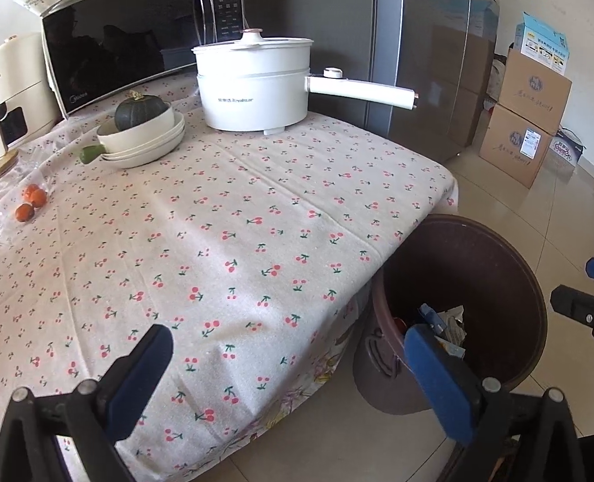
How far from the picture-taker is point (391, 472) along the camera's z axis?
13.37 inches

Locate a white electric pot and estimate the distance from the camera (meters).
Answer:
[254,86], 0.411 meters

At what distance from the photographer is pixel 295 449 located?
38.0 cm

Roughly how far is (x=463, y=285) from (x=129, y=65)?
77.7 centimetres

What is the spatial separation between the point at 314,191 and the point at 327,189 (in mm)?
17

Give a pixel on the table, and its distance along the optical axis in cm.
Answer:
[231,237], 28.6 cm

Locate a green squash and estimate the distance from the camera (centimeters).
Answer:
(140, 110), 37.8 centimeters

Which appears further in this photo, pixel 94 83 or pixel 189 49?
pixel 189 49

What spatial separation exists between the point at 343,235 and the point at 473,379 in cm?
22.8

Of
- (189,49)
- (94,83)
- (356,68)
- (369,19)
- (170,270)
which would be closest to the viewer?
(170,270)

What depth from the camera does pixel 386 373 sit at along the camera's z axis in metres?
0.28

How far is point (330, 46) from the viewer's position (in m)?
0.56

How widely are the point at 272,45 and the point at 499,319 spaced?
1.871 feet

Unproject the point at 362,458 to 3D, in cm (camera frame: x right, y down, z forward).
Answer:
(12.0, 38.2, 36.3)

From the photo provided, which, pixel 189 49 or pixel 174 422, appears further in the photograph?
pixel 189 49

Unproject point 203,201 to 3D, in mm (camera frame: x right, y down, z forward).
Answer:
(-118, -51, 336)

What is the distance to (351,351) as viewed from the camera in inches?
19.81

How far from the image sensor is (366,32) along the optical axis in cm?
46.7

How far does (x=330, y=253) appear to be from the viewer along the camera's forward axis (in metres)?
0.27

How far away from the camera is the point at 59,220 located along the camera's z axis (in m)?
0.33

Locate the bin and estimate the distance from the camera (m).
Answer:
[523, 291], 0.294 m
